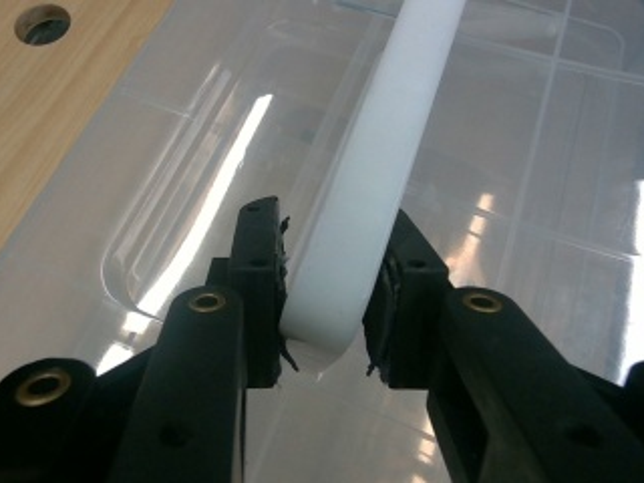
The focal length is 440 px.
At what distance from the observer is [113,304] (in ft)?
0.941

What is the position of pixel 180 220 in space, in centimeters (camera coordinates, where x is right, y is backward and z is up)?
(-10.5, -31.3, 1.6)

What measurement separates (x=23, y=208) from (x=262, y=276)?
308 millimetres

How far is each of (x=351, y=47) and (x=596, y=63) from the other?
0.707ft

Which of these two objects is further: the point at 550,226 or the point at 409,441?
the point at 550,226

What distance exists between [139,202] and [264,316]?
26.6cm

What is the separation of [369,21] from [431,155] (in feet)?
0.481

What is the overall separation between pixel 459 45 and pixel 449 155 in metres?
0.116

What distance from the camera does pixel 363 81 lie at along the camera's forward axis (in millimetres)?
372

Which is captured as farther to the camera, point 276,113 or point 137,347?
point 276,113

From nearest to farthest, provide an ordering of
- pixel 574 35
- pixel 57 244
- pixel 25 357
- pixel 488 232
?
pixel 25 357 < pixel 57 244 < pixel 488 232 < pixel 574 35

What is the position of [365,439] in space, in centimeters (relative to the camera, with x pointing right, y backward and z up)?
(2.6, -27.4, -12.3)

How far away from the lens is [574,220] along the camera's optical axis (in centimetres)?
34.3

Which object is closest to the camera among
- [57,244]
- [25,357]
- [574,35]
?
[25,357]

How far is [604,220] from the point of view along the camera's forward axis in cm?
34.6

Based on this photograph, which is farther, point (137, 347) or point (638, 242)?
point (638, 242)

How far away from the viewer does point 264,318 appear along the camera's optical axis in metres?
0.084

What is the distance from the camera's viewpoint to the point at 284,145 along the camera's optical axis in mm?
343

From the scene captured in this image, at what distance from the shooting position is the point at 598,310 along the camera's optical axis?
0.319 meters

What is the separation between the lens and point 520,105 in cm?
37.7

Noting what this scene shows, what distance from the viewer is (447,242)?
1.069 ft

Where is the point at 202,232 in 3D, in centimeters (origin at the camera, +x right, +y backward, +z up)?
(-8.8, -31.1, 0.7)

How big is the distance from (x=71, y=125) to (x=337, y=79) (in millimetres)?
221
